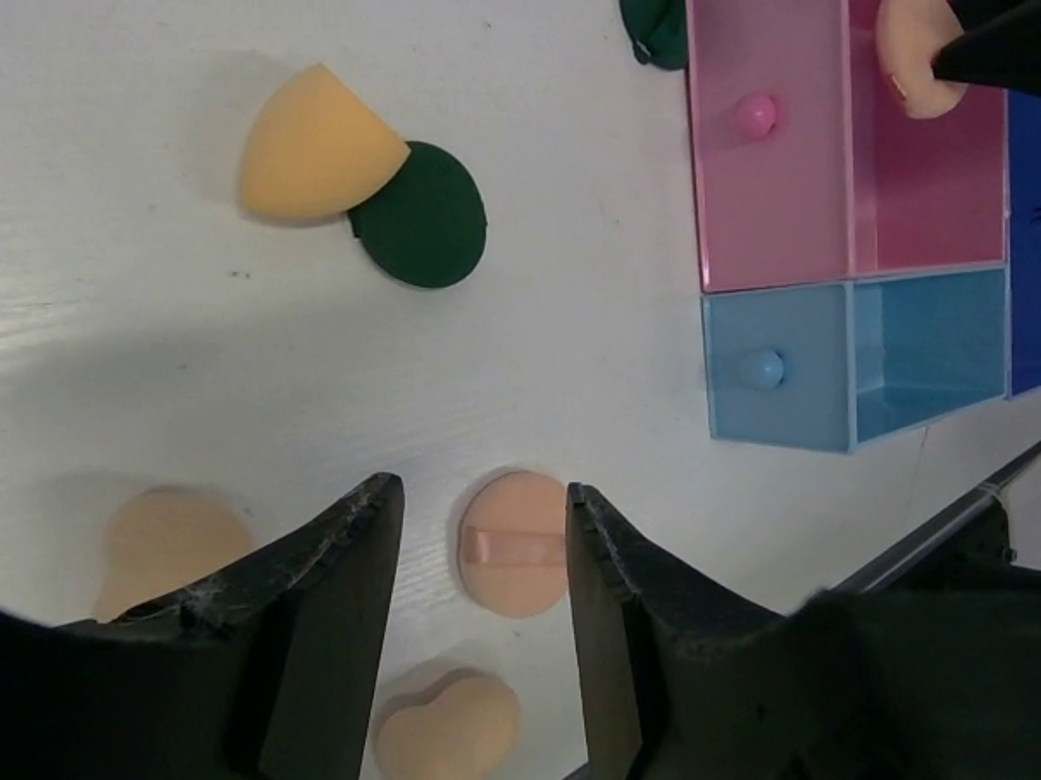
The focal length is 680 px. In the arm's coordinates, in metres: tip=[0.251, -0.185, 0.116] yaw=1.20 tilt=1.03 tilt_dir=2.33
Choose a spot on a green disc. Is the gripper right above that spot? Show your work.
Green disc: at (421, 228)
Going straight down, the gripper lands at: (320, 468)
Offset right in the picture ≈ 0.033 m
Offset up in the picture ≈ 0.087 m
Picture right, in the arm's axes = (cos(yaw), sin(yaw)) = (cos(1.20), sin(1.20)) = (0.362, 0.932)
Picture up, in the arm's axes = (-sin(yaw), cos(yaw)) = (-0.932, 0.362)
Move = offset right × picture right + offset up × picture up = 0.033 × (0.362, 0.932) + 0.087 × (-0.932, 0.362) = (-0.069, 0.062) m
Goal = tip + move = (0.251, -0.185) + (-0.069, 0.062) = (0.182, -0.123) m
Length of the move = √((-0.069)² + 0.062²) = 0.093 m
Lined up (within 0.02 m)? 0.093 ≥ 0.02, so no
